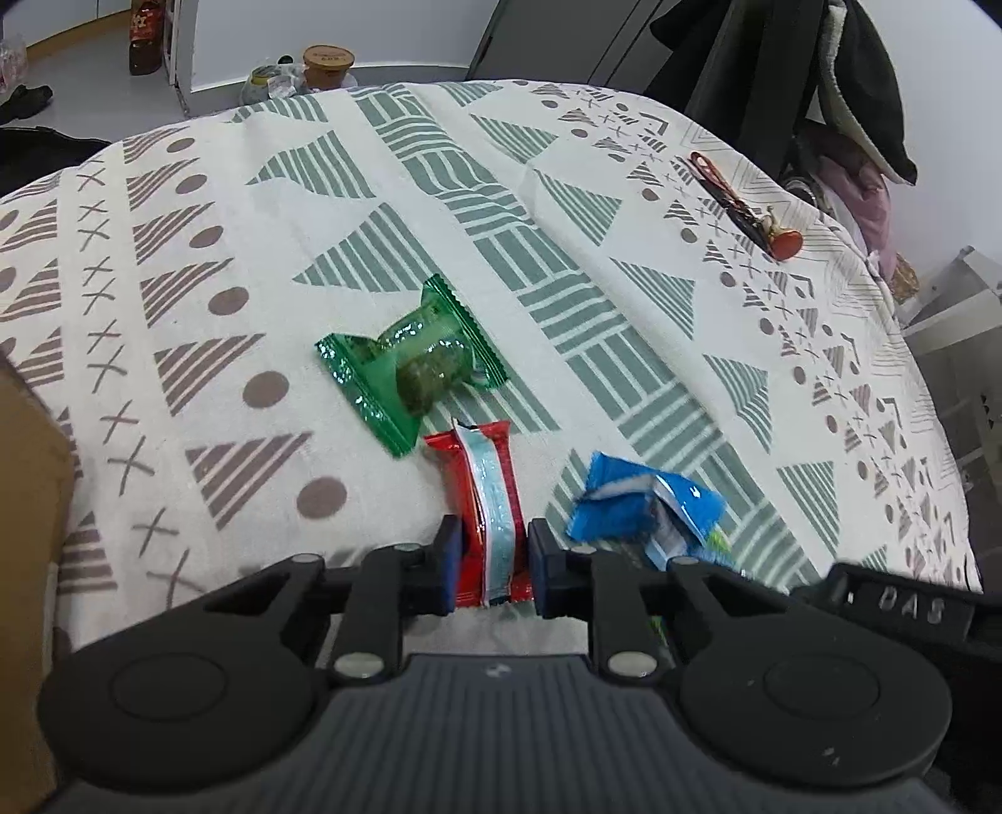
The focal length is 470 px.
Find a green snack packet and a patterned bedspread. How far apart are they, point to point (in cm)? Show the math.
Green snack packet: at (391, 377), depth ≈ 16.4 cm
Patterned bedspread: at (175, 275), depth ≈ 16.3 cm
Gap across the image ≈ 11.4 cm
Depth gap = 16.4 - 16.3 = 0.1 cm
Distance = √(gap across the image² + depth gap²) = √(11.4² + 0.1²) = 11.4 cm
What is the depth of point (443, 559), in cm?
10.7
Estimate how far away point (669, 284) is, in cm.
28.0
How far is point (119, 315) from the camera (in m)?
0.147
